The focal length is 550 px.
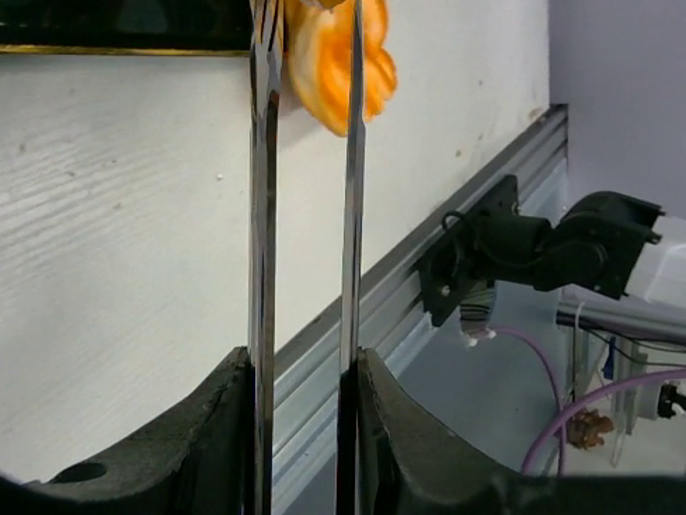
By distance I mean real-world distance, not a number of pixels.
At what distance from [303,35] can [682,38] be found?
53.8 centimetres

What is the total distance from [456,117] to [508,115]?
123mm

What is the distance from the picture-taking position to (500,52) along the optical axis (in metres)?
0.530

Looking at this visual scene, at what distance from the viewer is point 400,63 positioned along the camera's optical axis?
0.395 metres

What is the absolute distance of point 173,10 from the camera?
238 millimetres

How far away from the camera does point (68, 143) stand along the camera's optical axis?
0.701 feet

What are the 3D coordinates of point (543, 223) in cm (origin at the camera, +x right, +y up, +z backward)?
(17.4, 2.9, -47.3)

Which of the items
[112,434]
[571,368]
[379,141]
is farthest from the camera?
[571,368]

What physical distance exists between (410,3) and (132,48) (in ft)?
0.790

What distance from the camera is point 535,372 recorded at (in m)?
0.774

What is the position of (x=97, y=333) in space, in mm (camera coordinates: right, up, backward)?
(-107, -33, -236)

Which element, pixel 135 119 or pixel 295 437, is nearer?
pixel 135 119

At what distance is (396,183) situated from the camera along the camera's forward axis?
41.4 cm

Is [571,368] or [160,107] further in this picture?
[571,368]

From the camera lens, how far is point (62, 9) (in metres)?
0.202

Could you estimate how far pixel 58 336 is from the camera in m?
0.222

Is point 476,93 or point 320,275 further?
point 476,93

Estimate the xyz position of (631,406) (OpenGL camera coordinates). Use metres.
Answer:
(0.717, -0.369, -1.345)

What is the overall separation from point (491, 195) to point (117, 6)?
401 mm

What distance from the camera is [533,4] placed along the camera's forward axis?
22.90 inches

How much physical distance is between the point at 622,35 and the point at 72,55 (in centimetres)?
62.8

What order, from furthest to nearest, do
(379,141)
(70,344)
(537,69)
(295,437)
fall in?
(537,69), (379,141), (295,437), (70,344)

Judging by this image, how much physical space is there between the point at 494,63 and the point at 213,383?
1.621 ft
